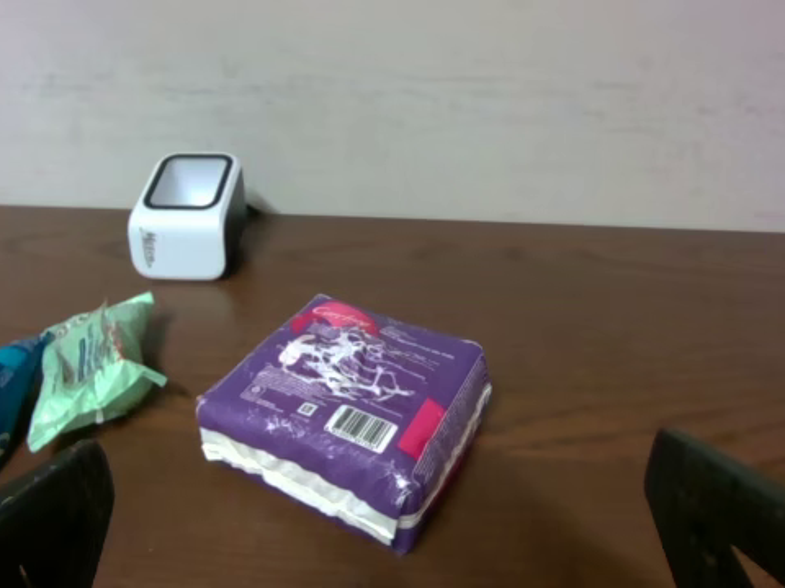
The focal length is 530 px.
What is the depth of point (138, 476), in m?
0.307
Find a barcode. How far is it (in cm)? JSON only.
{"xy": [354, 425], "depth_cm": 25.3}
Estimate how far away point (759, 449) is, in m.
0.315
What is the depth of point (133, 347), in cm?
35.6
